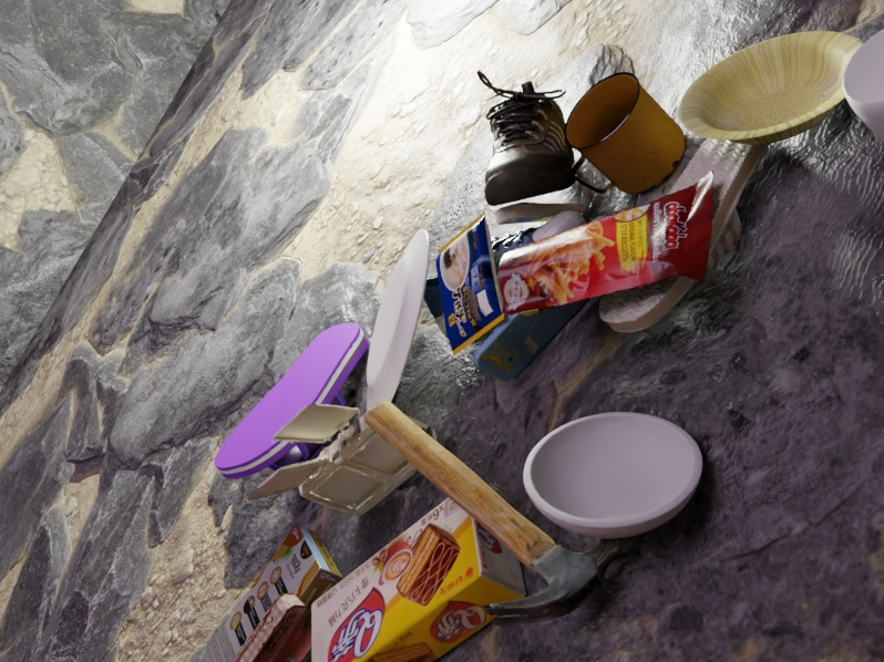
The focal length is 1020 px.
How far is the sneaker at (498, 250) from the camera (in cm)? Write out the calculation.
Opposite edges: (430, 312), (582, 212)
Real size across the view ≈ 20.6 cm
Size in pixels = √((582 - 430)² + (312 - 212)²) = 182 px
Depth = focal length × real size / size in pixels = 1020 × 20.6 / 182 = 115.5 cm
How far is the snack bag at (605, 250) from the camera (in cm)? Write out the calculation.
Opposite edges: (502, 306), (711, 223)
Real size across the view ≈ 21.2 cm
Size in pixels = √((711 - 502)² + (306 - 223)²) = 225 px
Depth = focal length × real size / size in pixels = 1020 × 21.2 / 225 = 96.1 cm
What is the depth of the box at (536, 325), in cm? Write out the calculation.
Opposite edges: (552, 216), (519, 374)
Real size across the view ≈ 17.2 cm
Size in pixels = √((552 - 519)² + (374 - 216)²) = 161 px
Depth = focal length × real size / size in pixels = 1020 × 17.2 / 161 = 109.0 cm
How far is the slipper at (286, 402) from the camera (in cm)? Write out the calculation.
Opposite edges: (360, 326), (225, 477)
Real size across the view ≈ 26.1 cm
Size in pixels = √((360 - 225)² + (477 - 326)²) = 203 px
Depth = focal length × real size / size in pixels = 1020 × 26.1 / 203 = 131.1 cm
